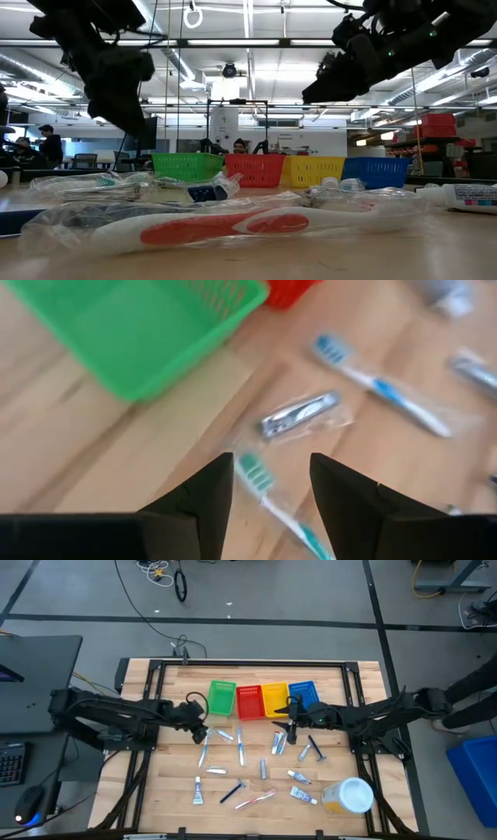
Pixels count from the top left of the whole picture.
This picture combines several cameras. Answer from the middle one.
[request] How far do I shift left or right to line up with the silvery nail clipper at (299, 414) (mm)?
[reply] Approximately 29mm to the right.
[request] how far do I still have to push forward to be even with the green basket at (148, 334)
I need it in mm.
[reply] Around 105mm forward.
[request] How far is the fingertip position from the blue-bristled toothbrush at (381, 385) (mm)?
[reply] My estimate: 167mm.
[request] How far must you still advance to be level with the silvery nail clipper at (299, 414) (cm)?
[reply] I'd say 9.9cm.
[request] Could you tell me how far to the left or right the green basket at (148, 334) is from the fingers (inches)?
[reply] It comes to 3.5in to the left.
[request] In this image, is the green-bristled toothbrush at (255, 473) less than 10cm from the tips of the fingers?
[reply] Yes
